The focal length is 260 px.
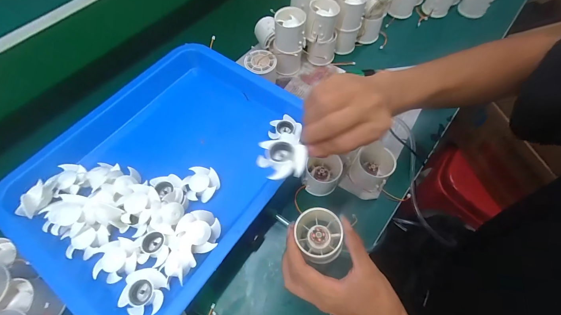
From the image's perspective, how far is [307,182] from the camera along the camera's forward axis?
38.7 cm

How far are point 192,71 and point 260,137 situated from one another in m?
0.148

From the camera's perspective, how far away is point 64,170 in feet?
1.050

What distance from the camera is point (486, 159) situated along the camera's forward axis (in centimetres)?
68.2

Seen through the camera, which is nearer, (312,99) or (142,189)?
(312,99)

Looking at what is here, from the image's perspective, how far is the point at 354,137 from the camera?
0.700 feet

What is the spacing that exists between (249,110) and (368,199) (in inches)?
8.85

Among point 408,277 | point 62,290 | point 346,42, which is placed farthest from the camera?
point 346,42

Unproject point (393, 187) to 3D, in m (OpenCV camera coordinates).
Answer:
(0.184, 0.048, 0.417)

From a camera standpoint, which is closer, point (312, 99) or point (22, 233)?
point (312, 99)

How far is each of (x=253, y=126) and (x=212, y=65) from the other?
0.361 feet

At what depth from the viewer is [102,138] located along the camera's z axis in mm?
356

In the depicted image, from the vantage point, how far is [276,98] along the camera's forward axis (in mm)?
361

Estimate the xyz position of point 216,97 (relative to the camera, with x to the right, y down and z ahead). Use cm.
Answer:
(-10.2, -9.6, 40.6)

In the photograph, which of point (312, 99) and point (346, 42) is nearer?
point (312, 99)

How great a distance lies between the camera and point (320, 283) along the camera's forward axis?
0.835 feet

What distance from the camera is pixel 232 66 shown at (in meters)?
0.380

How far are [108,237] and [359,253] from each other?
0.276 metres

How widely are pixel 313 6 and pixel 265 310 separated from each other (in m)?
0.476

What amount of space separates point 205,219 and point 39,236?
0.180 m

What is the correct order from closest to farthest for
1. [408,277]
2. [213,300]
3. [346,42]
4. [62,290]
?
[62,290] < [213,300] < [408,277] < [346,42]

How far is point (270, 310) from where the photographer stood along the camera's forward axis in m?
0.321

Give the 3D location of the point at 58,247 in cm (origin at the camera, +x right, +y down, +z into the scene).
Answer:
(-23.8, 9.6, 27.4)
